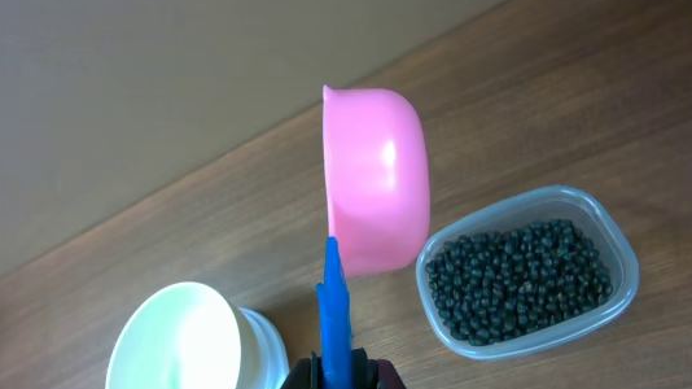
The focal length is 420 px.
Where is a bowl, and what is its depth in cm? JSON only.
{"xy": [548, 202], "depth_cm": 35.7}
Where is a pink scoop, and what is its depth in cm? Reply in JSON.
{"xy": [372, 134], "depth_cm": 13.1}
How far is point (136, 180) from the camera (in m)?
0.65
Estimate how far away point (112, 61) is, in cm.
47.5
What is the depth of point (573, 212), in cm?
35.4
